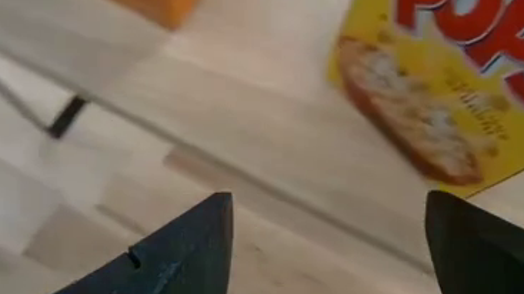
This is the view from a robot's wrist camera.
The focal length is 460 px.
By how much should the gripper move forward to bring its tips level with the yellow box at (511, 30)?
12 millimetres.

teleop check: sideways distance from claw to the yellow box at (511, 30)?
That's 40 millimetres right.

